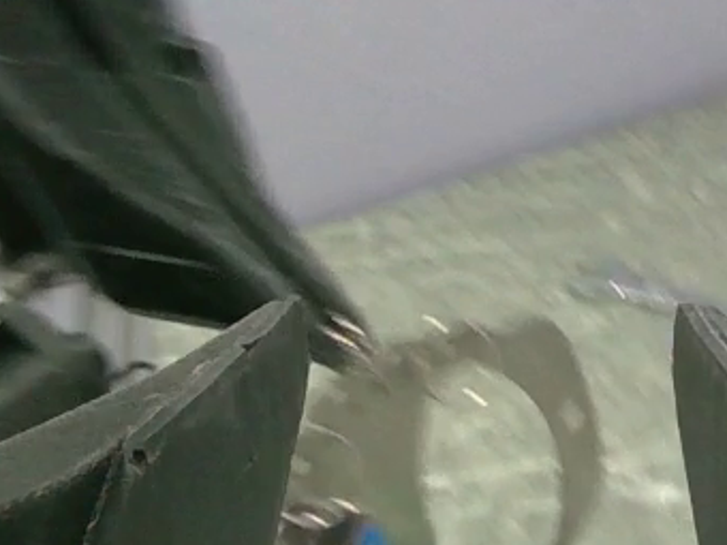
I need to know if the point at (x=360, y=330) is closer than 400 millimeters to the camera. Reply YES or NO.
YES
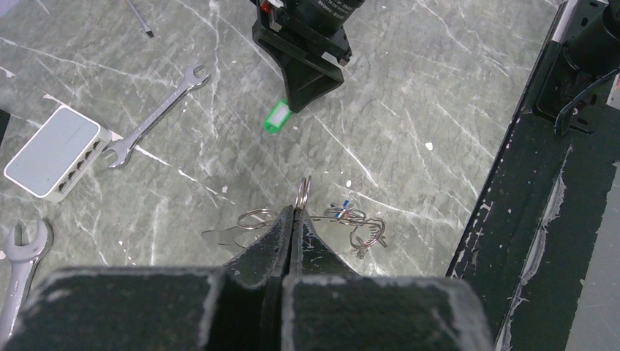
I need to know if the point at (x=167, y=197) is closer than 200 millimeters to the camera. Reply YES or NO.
NO
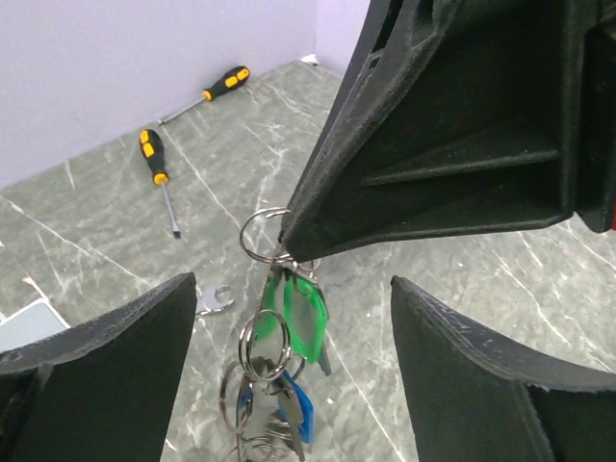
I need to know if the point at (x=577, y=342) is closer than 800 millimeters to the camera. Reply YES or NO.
YES
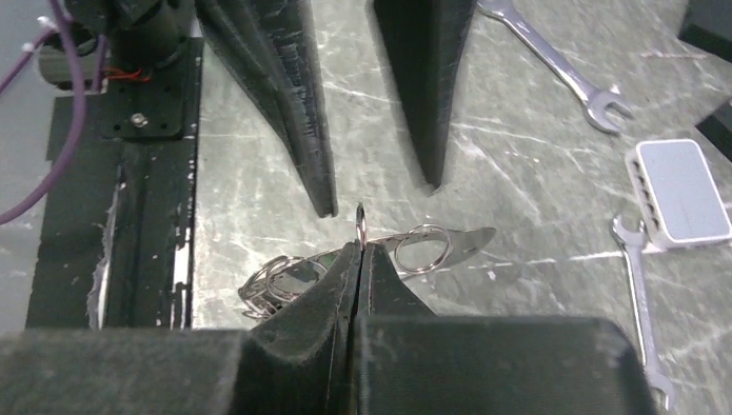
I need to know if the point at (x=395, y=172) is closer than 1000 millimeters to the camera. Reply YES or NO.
YES
